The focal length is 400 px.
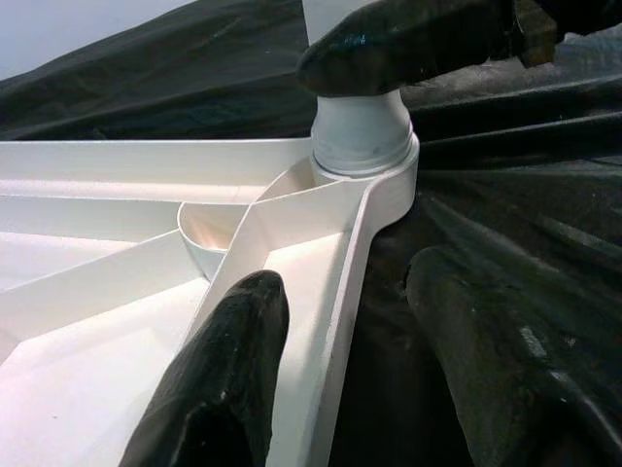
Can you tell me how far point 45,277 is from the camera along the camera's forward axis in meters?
0.174

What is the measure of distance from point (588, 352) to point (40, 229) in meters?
0.279

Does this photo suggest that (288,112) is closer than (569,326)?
No

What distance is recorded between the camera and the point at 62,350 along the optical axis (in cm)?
17.0

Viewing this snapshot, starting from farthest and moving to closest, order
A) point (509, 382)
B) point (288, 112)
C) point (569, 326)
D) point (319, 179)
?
point (288, 112), point (319, 179), point (569, 326), point (509, 382)

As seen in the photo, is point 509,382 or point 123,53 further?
point 123,53

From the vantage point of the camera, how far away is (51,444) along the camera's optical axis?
0.140 m

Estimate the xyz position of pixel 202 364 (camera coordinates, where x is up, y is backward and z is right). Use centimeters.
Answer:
(-2.1, -6.2, -1.8)

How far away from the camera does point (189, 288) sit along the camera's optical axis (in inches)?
7.36

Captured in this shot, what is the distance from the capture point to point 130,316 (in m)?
0.179

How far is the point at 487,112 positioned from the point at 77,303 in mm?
233

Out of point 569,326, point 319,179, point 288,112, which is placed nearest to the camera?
point 569,326

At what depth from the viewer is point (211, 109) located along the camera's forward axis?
286 mm

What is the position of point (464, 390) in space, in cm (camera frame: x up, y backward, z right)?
(-3.0, -7.5, 2.8)

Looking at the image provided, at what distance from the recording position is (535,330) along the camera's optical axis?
0.207 feet

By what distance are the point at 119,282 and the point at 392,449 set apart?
13.6 cm

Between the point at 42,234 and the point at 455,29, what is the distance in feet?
0.806

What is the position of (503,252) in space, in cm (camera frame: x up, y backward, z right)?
(-0.8, -16.7, 8.0)

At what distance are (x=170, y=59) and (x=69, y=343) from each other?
0.919 feet

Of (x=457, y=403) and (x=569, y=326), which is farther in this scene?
(x=569, y=326)

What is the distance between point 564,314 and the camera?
14.4 centimetres

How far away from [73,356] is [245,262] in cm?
8.4

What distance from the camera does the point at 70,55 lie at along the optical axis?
41.1 centimetres
